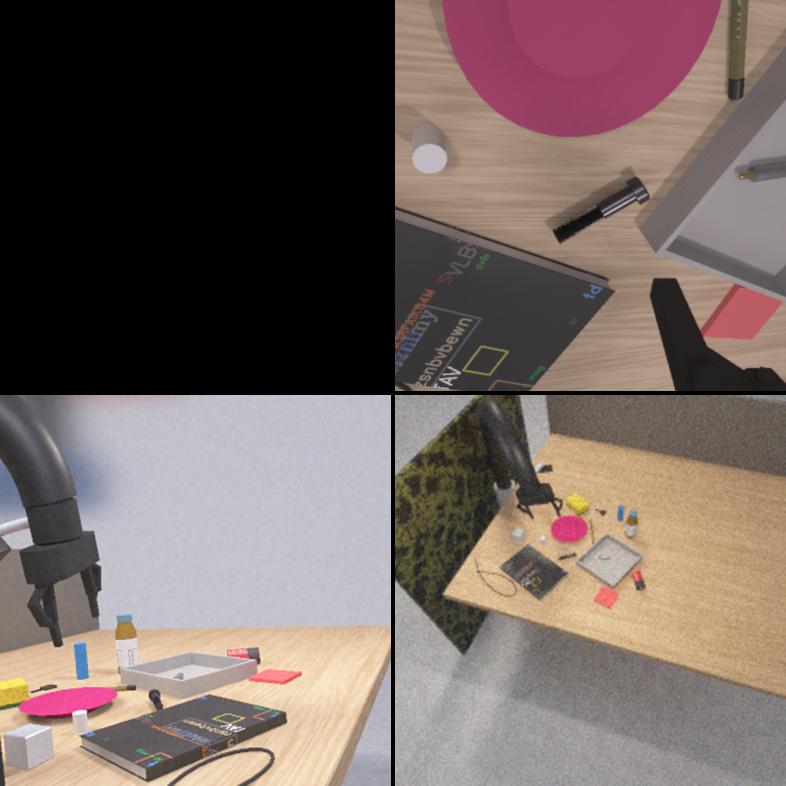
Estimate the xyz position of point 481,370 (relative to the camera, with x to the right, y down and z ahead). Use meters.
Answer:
(-0.090, 0.141, 0.343)

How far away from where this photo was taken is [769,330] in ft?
1.567

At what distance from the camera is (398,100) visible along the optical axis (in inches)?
8.55

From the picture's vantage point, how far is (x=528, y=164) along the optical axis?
26.7cm

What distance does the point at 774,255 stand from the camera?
40.1cm

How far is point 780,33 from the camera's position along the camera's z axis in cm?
27.6

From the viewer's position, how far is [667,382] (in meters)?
0.473

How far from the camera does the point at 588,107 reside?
0.807ft

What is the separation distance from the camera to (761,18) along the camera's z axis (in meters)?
0.265

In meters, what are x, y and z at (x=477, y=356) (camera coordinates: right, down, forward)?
(-0.090, 0.126, 0.332)

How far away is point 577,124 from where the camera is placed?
24.7cm
